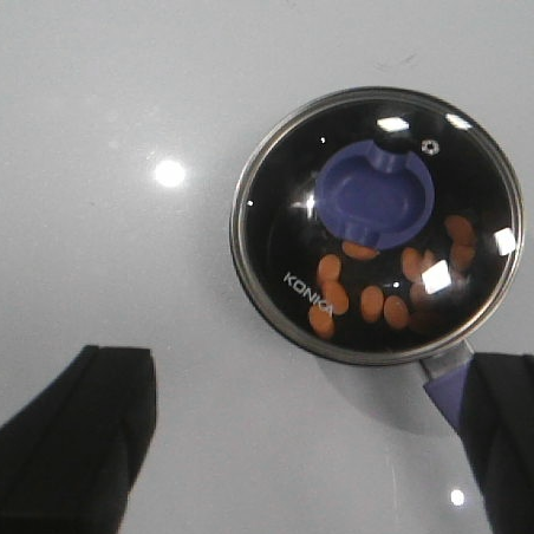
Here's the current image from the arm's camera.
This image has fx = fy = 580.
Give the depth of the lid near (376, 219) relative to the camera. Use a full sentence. Seen from the camera, the lid near (376, 219) lies at a depth of 30.1 centimeters.
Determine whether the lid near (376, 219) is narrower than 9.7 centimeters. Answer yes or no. no
